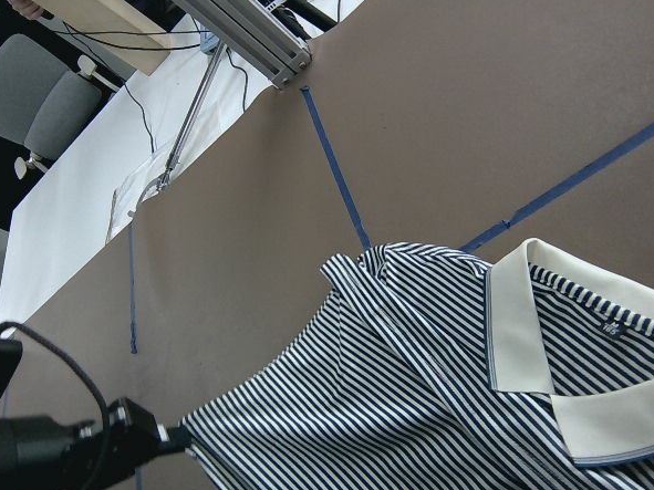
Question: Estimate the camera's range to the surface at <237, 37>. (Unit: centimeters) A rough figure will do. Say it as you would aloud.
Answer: Sixty-five centimetres.

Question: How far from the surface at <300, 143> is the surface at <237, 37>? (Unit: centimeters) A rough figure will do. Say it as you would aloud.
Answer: Sixteen centimetres.

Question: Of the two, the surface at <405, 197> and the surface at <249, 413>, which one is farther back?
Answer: The surface at <405, 197>.

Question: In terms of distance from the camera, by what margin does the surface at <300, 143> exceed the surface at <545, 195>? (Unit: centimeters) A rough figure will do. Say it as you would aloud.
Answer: Twenty-three centimetres.

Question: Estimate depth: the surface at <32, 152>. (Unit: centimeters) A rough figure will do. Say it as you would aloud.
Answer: Two hundred forty-two centimetres.

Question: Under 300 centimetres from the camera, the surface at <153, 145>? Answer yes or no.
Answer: Yes.

